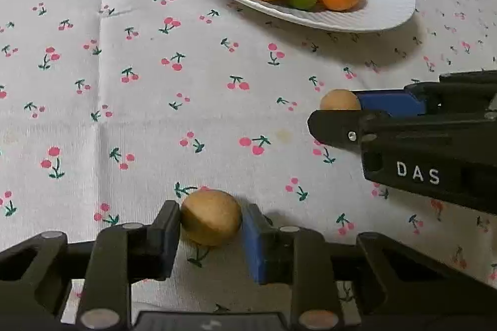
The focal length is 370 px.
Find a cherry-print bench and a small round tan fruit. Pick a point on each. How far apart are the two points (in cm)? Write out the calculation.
Cherry-print bench: at (23, 65), depth ~ 21.5 cm
Small round tan fruit: at (211, 217), depth ~ 14.7 cm
Difference in the image plane ~ 14.2 cm
Depth difference = 21.5 - 14.7 = 6.8 cm
Distance = sqrt(difference in the image plane**2 + depth difference**2) = sqrt(14.2**2 + 6.8**2) = 15.7 cm
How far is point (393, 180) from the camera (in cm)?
13.4
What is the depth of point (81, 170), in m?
0.18
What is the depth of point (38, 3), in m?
0.25
